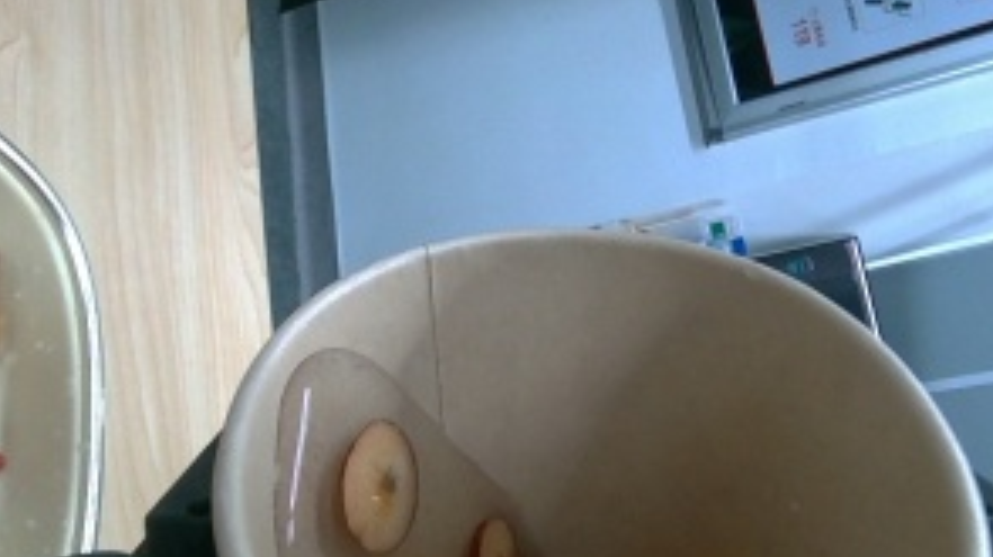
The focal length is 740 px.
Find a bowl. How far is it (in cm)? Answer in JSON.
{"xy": [643, 403], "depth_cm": 11.6}
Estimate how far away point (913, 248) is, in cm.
179.9
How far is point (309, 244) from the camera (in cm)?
167.8
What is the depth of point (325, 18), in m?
1.744
